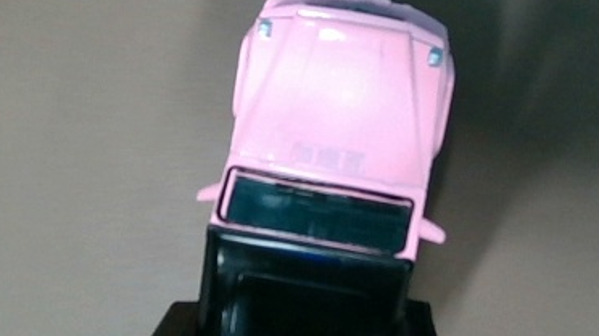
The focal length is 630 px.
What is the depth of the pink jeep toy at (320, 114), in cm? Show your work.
True size ≈ 4.7 cm
Edges: (234, 99), (441, 137)
Apparent size = √((441 − 234)² + (137 − 99)²) = 210 px
Distance from the camera = focal length × true size / apparent size = 630 × 4.7 / 210 = 14.1 cm
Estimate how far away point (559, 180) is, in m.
0.197
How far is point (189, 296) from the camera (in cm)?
22.4
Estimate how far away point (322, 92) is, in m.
0.135
